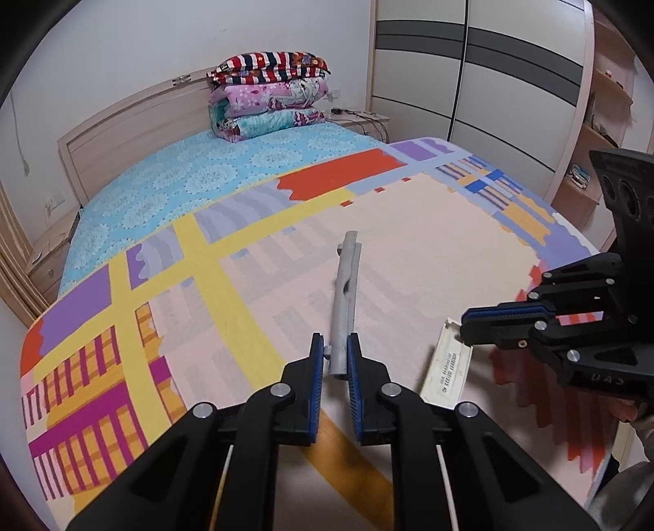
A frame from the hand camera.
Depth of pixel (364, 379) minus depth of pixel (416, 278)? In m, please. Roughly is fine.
-0.11 m
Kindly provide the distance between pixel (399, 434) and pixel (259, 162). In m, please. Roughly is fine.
1.05 m
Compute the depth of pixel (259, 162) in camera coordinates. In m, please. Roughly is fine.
0.91 m
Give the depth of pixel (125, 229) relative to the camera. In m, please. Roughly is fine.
0.65 m
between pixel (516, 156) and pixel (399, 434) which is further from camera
Pixel (516, 156)
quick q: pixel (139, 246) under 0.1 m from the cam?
No
